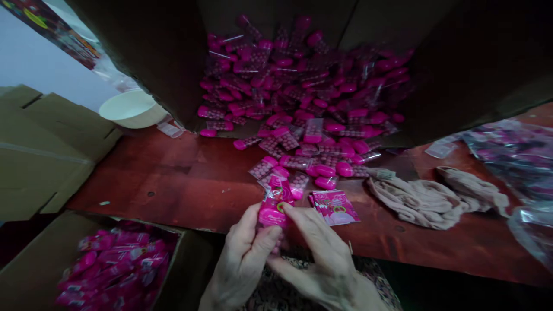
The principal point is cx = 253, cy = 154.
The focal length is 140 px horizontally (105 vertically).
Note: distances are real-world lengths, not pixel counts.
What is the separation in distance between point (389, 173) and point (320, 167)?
0.431 ft

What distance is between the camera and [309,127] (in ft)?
1.01

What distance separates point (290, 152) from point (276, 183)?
0.18 metres

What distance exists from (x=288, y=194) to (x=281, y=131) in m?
0.20

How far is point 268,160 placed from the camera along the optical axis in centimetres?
30.8

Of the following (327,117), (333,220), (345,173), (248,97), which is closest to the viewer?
(333,220)

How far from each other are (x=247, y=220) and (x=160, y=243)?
39.5cm

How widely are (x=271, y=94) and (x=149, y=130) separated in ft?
1.26

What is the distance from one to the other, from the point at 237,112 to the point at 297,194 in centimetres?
30.2

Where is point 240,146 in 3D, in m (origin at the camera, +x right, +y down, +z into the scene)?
(-0.032, -0.026, 0.336)

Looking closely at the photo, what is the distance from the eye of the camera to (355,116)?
329 millimetres

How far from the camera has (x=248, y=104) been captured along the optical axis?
14.50 inches

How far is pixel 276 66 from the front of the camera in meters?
0.33

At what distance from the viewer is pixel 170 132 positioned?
1.224 ft

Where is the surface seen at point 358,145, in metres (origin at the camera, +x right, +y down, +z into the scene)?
(0.229, -0.025, 0.296)

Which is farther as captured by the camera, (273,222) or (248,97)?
(248,97)

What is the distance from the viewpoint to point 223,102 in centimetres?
39.5

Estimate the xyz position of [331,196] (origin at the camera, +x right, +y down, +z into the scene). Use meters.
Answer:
(0.152, 0.108, 0.263)

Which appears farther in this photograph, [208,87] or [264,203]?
[208,87]

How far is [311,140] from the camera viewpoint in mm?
308

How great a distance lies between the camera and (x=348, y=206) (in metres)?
0.25

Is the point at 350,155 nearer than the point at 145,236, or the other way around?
the point at 350,155

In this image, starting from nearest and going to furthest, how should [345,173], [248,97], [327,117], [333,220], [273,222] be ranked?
[273,222]
[333,220]
[345,173]
[327,117]
[248,97]
